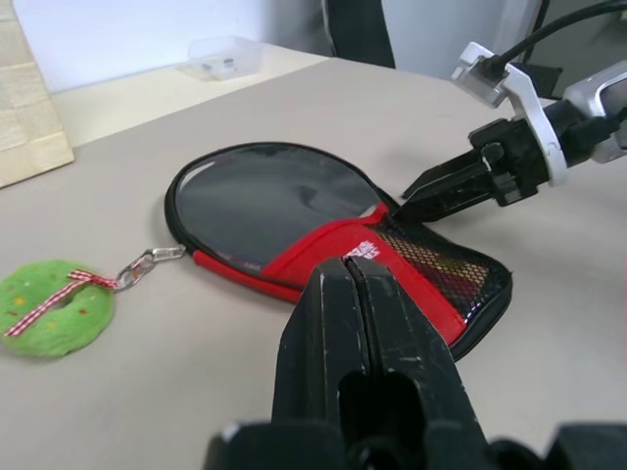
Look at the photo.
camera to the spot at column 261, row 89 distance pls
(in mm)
559 mm

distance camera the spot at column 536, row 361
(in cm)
20.9 cm

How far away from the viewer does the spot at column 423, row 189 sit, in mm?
279 mm

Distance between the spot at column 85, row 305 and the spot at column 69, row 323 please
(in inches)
0.5 in

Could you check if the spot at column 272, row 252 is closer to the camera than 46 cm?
Yes

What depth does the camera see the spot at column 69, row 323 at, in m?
0.202 m

